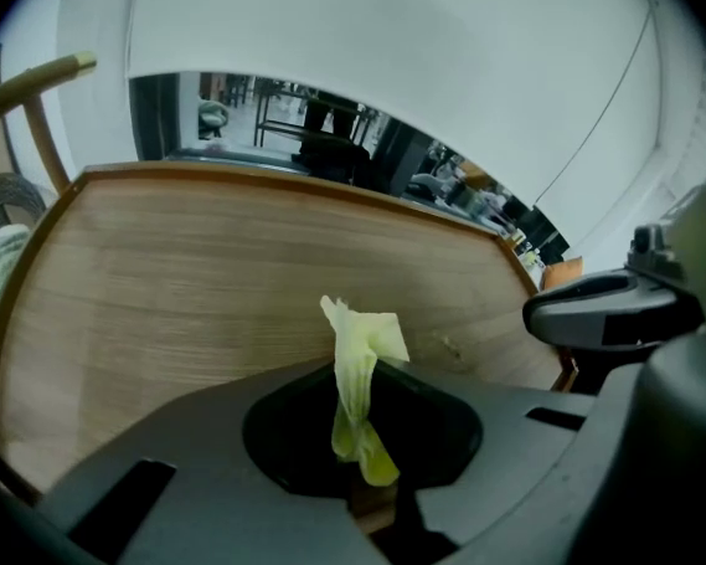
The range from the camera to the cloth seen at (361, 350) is 10 centimetres.
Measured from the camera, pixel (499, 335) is 18 centimetres away.
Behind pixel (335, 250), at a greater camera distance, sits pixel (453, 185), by 98 centimetres.
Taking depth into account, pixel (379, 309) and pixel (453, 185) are 139 centimetres apart.
